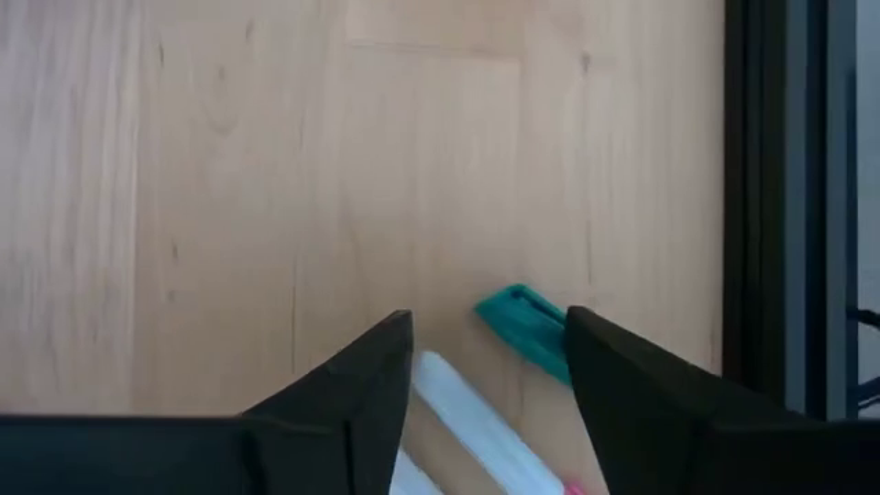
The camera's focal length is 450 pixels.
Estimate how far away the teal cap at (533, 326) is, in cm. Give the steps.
Actual size: about 1.4 cm
Endpoints: (517, 352), (550, 303)
Size in pixels = sqrt((550 - 517)^2 + (352 - 303)^2) = 59 px
Depth = focal length * actual size / size in pixels = 450 * 1.4 / 59 = 10.7 cm
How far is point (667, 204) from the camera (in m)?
0.12
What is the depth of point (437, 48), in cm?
11.0
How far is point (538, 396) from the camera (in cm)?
11.3
